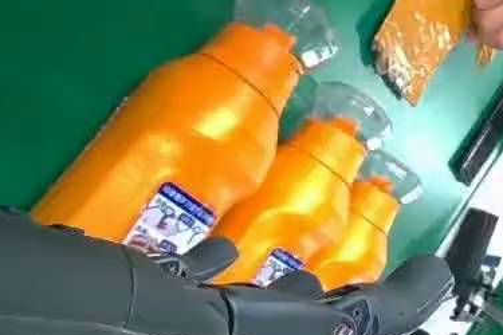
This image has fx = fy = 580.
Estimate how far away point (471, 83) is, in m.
0.643
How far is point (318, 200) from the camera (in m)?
0.369
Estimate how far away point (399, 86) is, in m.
0.494
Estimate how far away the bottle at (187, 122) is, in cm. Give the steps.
Actual span ~ 7.5 cm
Opposite edges: (143, 82), (257, 186)
Span in pixels = sqrt((257 - 143)**2 + (186 - 82)**2) = 154 px
Distance = focal length * actual span / span in pixels = 580 * 7.5 / 154 = 28.2 cm
